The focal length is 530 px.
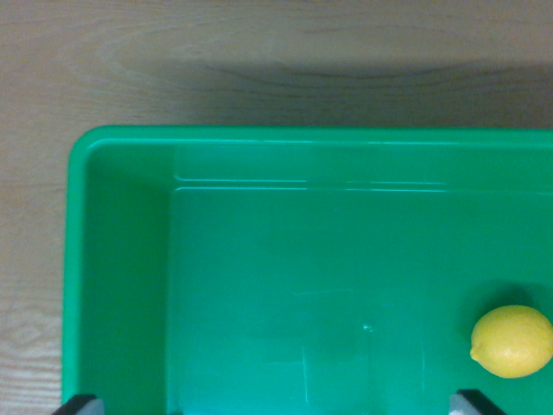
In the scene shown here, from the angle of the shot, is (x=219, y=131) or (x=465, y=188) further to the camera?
(x=465, y=188)

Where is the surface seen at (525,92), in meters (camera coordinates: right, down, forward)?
(0.203, -0.100, 0.440)

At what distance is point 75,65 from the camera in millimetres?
465

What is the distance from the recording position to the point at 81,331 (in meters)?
0.324

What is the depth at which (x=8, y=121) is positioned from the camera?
1.536 feet

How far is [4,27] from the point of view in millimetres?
470

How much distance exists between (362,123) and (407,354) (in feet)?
0.650

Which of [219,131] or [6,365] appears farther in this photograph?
[6,365]

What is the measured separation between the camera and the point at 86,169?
1.063 ft

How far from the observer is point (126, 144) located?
1.062 feet

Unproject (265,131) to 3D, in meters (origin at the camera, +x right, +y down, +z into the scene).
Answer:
(-0.009, -0.050, 0.319)

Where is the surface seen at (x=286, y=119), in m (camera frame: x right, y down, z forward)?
(0.005, -0.081, 0.455)

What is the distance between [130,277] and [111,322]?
1.52 inches

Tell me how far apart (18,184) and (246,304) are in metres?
0.226

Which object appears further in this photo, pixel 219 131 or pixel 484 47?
pixel 484 47

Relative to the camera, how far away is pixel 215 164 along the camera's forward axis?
39.3 cm

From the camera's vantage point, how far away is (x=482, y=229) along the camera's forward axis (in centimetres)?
44.0

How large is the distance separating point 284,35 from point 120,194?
0.658 ft

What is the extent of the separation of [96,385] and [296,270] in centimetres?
18.1

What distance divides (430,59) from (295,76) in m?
0.114

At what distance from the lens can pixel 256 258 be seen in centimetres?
45.0
